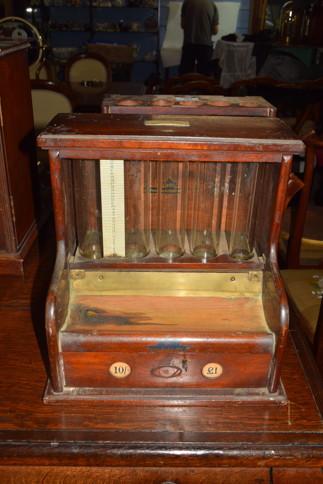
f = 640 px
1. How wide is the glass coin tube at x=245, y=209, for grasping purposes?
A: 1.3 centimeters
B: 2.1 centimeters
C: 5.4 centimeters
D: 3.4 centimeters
D
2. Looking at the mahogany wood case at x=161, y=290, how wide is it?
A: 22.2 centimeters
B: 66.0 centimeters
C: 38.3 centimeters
C
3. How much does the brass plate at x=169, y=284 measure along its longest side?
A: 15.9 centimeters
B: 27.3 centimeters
B
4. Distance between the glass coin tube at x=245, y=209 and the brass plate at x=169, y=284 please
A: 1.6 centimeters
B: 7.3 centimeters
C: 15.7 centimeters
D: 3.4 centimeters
C
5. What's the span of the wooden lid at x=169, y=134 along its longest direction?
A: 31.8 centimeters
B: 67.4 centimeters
A
